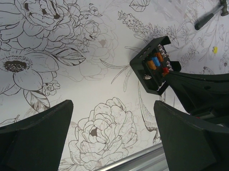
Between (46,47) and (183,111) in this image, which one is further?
(183,111)

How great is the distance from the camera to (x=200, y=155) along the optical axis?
0.070 meters

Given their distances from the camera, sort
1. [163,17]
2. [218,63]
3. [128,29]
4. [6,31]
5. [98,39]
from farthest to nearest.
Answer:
[218,63] > [163,17] > [128,29] > [98,39] > [6,31]

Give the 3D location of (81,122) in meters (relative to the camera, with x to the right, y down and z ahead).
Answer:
(-0.054, 0.061, 0.228)

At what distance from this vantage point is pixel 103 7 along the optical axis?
228mm

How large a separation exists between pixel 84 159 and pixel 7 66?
0.183m

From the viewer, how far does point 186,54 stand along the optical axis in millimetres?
361

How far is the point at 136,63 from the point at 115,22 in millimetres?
81

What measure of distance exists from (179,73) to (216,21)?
31.8 cm

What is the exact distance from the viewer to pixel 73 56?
21.1 cm

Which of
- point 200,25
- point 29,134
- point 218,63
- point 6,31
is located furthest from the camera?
point 218,63

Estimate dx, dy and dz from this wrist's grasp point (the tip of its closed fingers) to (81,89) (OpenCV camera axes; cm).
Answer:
(-4.7, -1.3, 7.2)

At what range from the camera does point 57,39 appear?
0.646ft

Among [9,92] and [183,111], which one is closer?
[9,92]

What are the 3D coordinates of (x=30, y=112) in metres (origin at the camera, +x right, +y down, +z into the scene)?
(-0.114, 0.036, 0.188)

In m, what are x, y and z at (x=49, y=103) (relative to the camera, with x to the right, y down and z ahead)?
(-0.094, 0.025, 0.199)

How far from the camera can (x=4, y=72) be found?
0.556 ft

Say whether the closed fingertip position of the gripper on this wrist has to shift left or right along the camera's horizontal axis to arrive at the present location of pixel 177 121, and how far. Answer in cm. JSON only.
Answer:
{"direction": "right", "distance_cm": 4.9}

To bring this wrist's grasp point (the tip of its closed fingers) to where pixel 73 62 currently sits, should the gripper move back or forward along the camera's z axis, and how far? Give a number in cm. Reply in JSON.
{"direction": "forward", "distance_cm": 6.2}

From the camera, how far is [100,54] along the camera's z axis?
23.4cm

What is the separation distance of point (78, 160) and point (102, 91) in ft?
0.399

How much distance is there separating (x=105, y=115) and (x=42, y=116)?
0.529ft

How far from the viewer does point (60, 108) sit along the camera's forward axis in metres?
0.118

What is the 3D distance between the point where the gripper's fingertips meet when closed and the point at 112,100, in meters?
0.107

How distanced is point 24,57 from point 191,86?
0.820 feet

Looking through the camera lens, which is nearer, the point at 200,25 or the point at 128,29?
the point at 128,29

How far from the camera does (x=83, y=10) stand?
212mm
